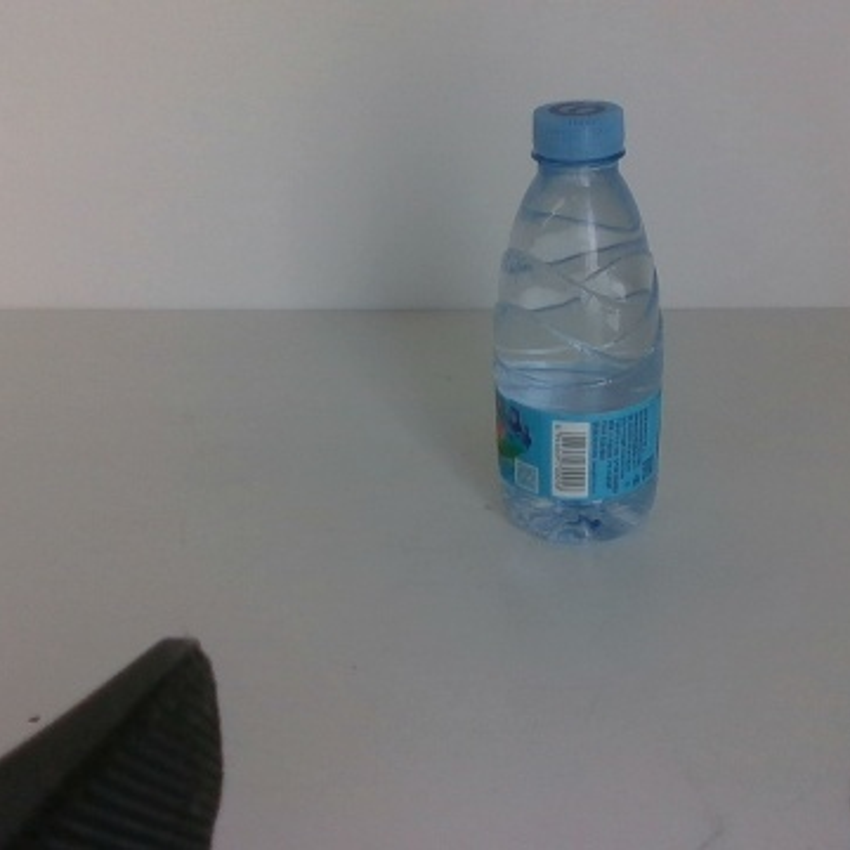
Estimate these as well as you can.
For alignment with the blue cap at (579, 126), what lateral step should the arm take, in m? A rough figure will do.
Approximately 0.02 metres right.
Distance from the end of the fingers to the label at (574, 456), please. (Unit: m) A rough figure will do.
Something like 0.27 metres.
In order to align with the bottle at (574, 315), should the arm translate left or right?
Looks like right.
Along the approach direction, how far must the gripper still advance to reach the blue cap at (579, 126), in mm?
That'd be 259 millimetres.
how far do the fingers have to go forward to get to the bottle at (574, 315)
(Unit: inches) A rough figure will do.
Still 10 inches.
